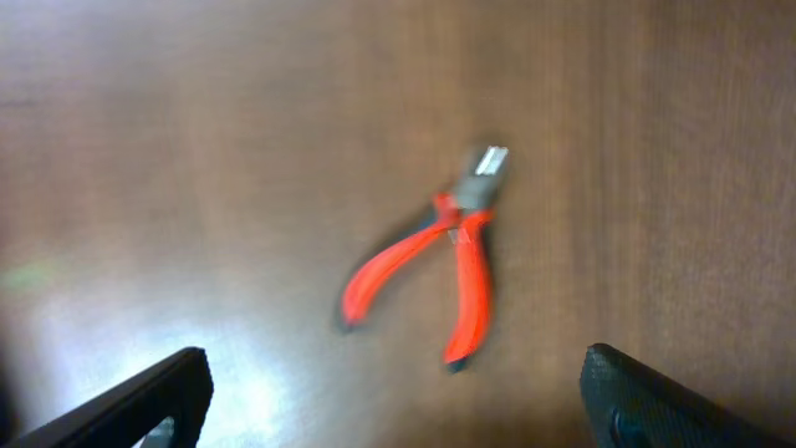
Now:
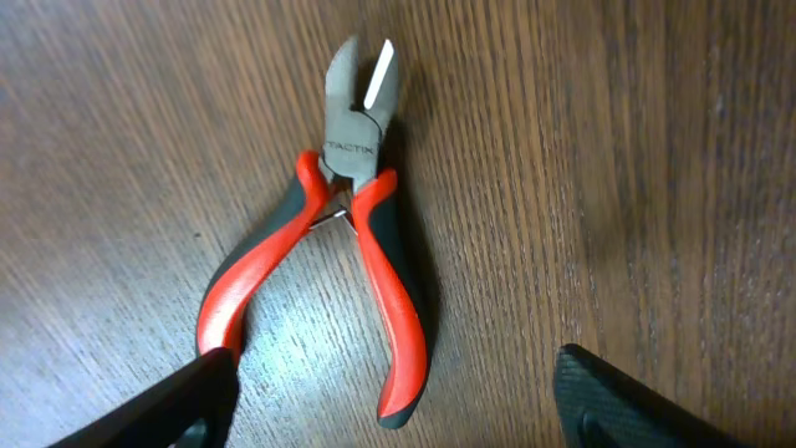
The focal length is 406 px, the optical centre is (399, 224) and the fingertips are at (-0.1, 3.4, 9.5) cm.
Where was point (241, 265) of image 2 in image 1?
[387, 253]
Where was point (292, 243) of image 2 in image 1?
[421, 243]
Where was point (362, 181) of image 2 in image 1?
[473, 210]
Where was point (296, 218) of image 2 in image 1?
[428, 227]
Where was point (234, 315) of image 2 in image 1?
[372, 284]
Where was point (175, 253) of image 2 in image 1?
[337, 245]
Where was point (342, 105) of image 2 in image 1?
[467, 172]
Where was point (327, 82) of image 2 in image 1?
[461, 160]
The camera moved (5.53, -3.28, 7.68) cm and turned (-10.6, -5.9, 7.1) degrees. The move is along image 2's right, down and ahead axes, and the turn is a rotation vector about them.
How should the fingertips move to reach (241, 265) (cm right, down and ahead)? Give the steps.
In image 1: (387, 253)
Lens distortion: small
Without the rotation = (387, 253) rotated by (10.6, 5.9, -7.1) degrees = (428, 176)
Disparity in x = 428 - 241 = 187 px
Pixels from centre = 428 - 399 = 29 px
Depth = (focal length * move right - pixels from centre * move ahead) / disparity = (406 * 5.53 - 29 * 7.68) / 187 = (2245.18 - 222.72) / 187 = 2022.46 / 187 = 10.8 cm
Right of the camera = (x - centre x) * depth / focal length = (241 - 399) * 10.8 / 406 = -4.2 cm
Down from the camera = (y - centre y) * depth / focal length = (265 - 224) * 10.8 / 406 = 1.1 cm
From the fingertips = (right, down, depth) - fingertips = (-4.2, 1.1, 10.8) - (-0.1, 3.4, 9.5) = (-4.1, -2.3, 1.3) cm
If I closed now, would that point be between the fingertips? no
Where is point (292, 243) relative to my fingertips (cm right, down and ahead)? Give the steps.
In image 1: (421, 243)
Lens distortion: small
Without the rotation = (421, 243) rotated by (10.6, 5.9, -7.1) degrees = (461, 162)
Disparity in x = 461 - 292 = 169 px
Pixels from centre = 461 - 399 = 62 px
Depth = (focal length * move right - pixels from centre * move ahead) / disparity = (406 * 5.53 - 62 * 7.68) / 169 = (2245.18 - 476.16) / 169 = 1769.02 / 169 = 10.5 cm
Right of the camera = (x - centre x) * depth / focal length = (292 - 399) * 10.5 / 406 = -2.8 cm
Down from the camera = (y - centre y) * depth / focal length = (243 - 224) * 10.5 / 406 = 0.5 cm
From the fingertips = (right, down, depth) - fingertips = (-2.8, 0.5, 10.5) - (-0.1, 3.4, 9.5) = (-2.7, -2.9, 1.0) cm
If I closed now, would that point be between the fingertips? no
